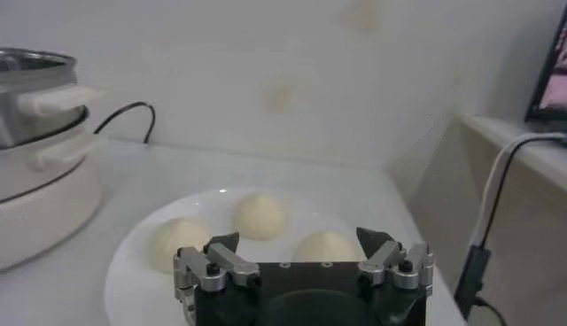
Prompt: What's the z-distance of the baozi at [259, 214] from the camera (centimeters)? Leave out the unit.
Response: 45.0

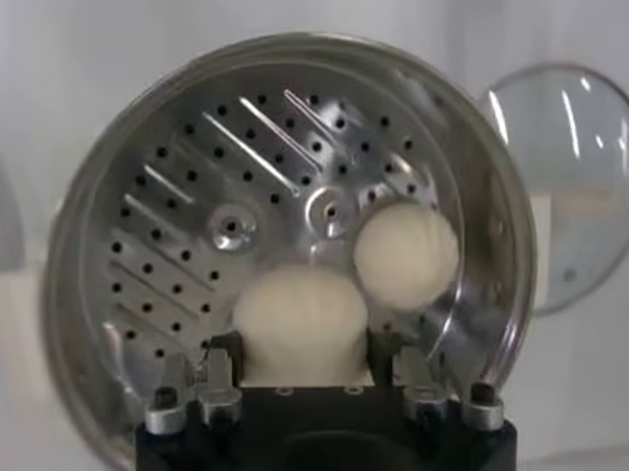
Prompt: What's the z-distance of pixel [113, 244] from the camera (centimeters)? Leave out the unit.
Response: 30.9

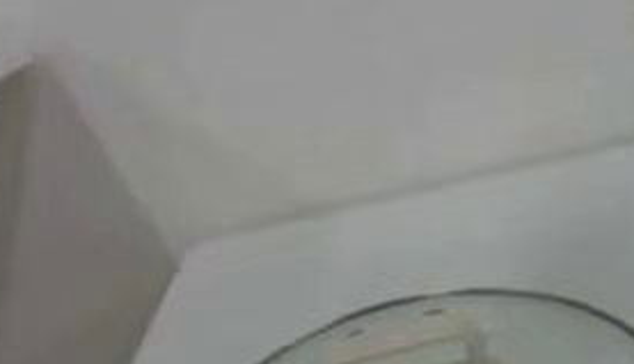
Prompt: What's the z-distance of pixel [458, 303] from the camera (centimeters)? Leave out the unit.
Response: 49.6

